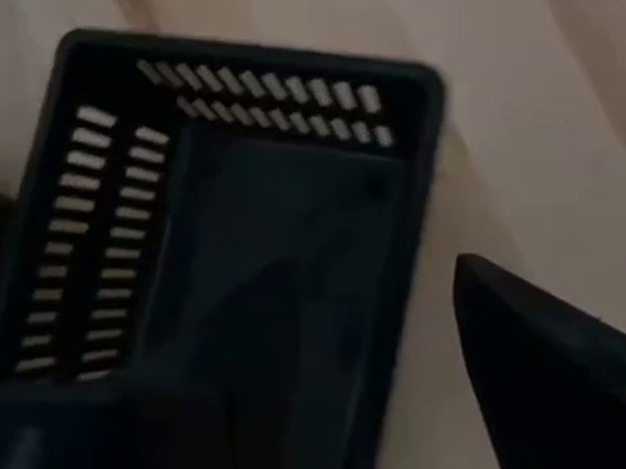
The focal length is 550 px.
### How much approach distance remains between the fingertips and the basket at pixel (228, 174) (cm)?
10 cm

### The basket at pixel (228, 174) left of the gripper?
yes

